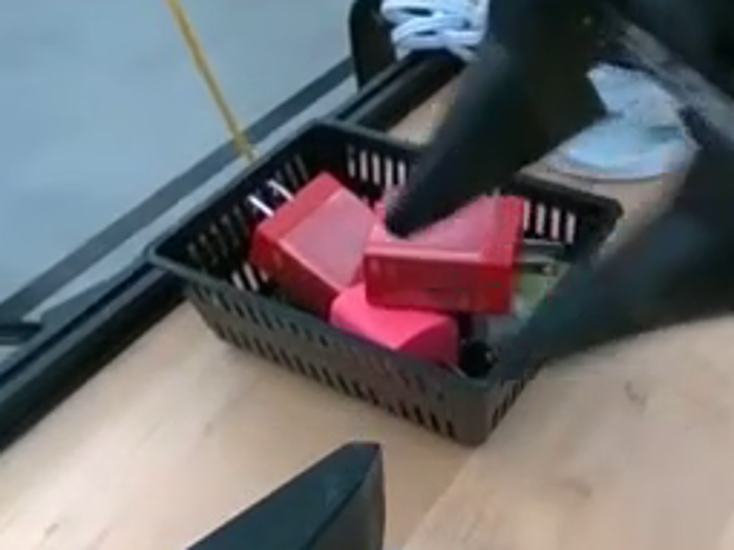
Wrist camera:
Input: Distance of point (513, 539) from the lens?
Output: Its depth is about 0.310 meters.
Input: How far away from the viewer does point (38, 344) sit?
Output: About 0.393 meters from the camera.
Input: Find the distance between point (649, 194) and the camera.
Output: It's 0.443 meters away.
Input: Find the depth of point (669, 165).
Output: It's 0.447 meters away.
Input: Is it point (519, 82) or point (67, 228) that's closer to the camera?
Output: point (519, 82)
